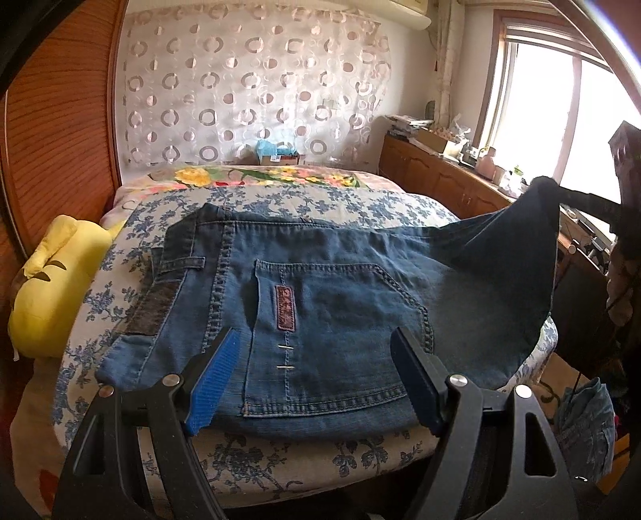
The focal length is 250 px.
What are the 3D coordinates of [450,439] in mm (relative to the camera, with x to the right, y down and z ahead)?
(36, 45, 46)

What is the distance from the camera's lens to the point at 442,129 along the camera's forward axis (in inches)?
63.70

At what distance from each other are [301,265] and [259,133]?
1911 mm

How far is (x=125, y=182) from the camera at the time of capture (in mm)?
1584

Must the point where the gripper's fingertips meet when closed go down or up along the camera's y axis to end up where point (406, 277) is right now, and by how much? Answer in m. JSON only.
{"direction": "up", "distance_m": 0.026}

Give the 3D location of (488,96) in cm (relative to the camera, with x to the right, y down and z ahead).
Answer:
(137.1, -136.6, 121.2)

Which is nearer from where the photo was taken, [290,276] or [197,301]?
[197,301]

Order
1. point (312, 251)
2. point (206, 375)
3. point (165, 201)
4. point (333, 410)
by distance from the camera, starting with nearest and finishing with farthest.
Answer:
point (206, 375) → point (333, 410) → point (312, 251) → point (165, 201)

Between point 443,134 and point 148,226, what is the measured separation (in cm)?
206.3

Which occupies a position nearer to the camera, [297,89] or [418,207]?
[418,207]

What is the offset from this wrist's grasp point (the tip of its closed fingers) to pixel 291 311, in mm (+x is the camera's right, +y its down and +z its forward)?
(-20, 2, 83)

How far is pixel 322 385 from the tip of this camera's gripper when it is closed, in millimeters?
55

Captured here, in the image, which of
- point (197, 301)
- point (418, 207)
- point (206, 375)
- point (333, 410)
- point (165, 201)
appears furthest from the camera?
point (418, 207)

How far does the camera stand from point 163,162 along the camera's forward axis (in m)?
1.629

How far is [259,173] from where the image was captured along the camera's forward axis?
120.6 cm

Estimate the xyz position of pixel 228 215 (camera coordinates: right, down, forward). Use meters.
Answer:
(-0.094, -0.060, 0.257)

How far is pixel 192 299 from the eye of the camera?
200 mm

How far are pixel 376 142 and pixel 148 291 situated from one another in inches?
90.47

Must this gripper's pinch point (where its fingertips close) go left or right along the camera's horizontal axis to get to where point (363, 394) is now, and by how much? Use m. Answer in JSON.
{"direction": "right", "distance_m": 0.035}

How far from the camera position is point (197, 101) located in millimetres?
1412

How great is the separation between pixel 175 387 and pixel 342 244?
242 mm

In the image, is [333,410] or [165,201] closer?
[333,410]

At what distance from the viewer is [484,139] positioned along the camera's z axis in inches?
56.42

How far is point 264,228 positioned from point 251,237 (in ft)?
0.060

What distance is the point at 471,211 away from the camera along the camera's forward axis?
1.342m

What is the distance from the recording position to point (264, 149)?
1.771 meters

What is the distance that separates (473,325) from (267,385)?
0.208 m
